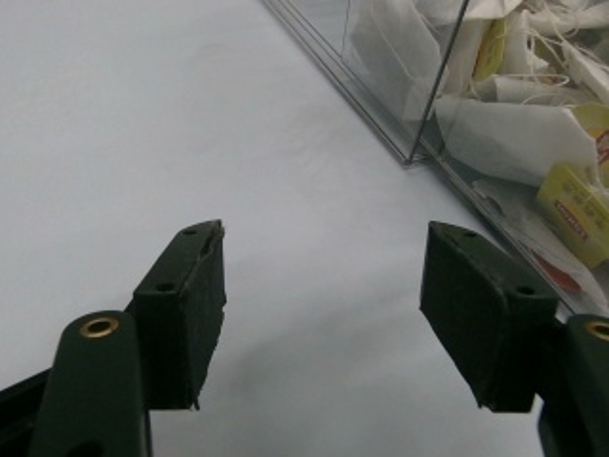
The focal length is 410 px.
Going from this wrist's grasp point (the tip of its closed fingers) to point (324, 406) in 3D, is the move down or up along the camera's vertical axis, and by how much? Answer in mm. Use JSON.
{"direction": "down", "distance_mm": 41}

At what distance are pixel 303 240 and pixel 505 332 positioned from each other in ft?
0.290

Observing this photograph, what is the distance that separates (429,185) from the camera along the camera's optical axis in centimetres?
17.1

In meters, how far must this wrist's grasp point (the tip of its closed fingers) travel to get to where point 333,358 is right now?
0.032

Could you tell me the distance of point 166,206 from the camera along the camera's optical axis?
15.3 cm

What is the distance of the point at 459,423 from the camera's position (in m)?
0.114

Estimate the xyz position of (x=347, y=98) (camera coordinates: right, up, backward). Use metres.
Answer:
(0.021, 0.065, -0.206)

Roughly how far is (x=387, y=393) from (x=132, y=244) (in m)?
0.096

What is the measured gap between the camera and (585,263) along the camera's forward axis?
128 millimetres

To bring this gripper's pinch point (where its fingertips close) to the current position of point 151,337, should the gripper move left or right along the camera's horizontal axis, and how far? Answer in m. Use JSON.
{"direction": "left", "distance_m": 0.029}

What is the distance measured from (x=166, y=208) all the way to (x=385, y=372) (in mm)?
96

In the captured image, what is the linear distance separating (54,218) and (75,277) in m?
0.029

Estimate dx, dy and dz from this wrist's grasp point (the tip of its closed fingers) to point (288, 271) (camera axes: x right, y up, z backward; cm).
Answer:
(-0.9, -0.7, -2.6)

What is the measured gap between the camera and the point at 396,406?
0.377ft

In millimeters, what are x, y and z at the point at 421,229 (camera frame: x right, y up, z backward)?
(43, 0, -156)

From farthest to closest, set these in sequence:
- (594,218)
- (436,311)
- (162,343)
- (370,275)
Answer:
(370,275) > (594,218) > (436,311) > (162,343)

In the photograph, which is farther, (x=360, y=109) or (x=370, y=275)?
(x=360, y=109)

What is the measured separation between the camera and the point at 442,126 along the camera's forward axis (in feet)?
0.531

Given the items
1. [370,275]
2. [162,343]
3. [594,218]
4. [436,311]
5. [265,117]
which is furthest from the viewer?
[265,117]

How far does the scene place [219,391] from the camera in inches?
4.46

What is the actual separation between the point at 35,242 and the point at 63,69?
114mm

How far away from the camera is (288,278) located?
138mm

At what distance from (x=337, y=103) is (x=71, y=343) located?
171 millimetres

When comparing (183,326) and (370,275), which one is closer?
(183,326)

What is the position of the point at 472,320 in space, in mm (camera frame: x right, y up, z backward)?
(30, -17, -76)

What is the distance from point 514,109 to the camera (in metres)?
0.129
